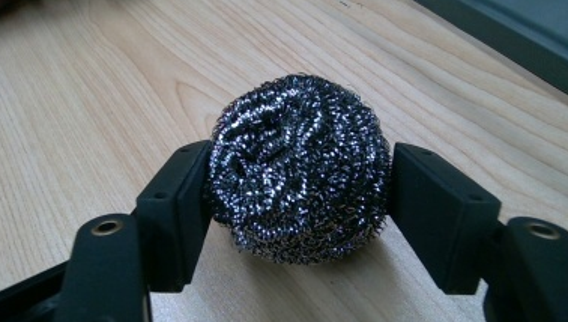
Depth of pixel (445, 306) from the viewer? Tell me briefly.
Measured from the camera, pixel (445, 306) is 10.5 centimetres away.
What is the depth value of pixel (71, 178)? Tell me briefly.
The picture puts pixel (71, 178) at a depth of 14.6 centimetres.
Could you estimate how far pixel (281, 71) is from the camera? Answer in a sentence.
The estimated depth of pixel (281, 71) from the camera is 16.7 centimetres.
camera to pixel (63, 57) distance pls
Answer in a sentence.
Seen from the camera, pixel (63, 57) lies at a depth of 19.4 centimetres.
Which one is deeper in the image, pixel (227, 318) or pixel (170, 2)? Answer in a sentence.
Comparing how far pixel (170, 2) and pixel (227, 318) are from the camera, the farther is pixel (170, 2).
